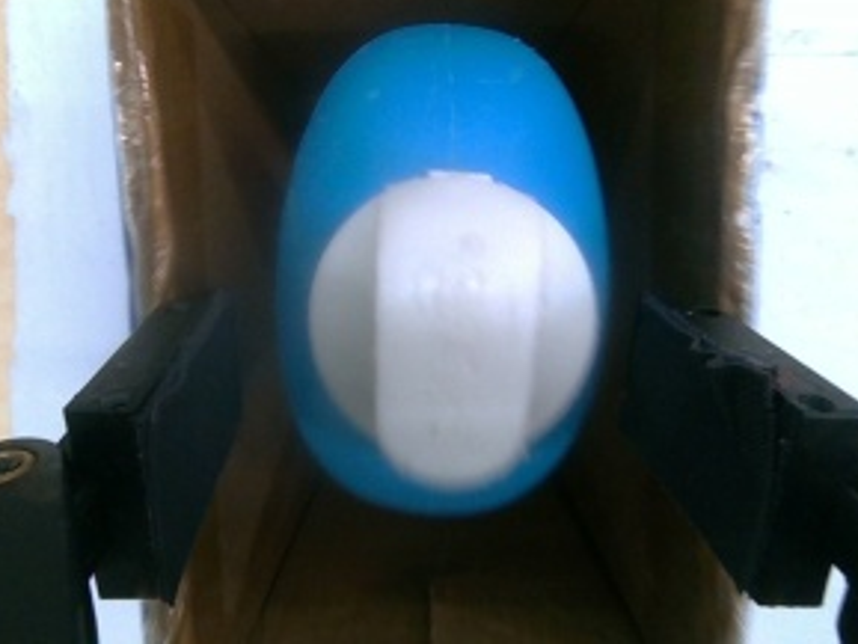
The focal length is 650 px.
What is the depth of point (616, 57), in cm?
14.3
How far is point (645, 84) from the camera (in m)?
0.127
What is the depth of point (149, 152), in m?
0.107
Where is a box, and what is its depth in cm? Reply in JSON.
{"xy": [244, 10], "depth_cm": 15.2}
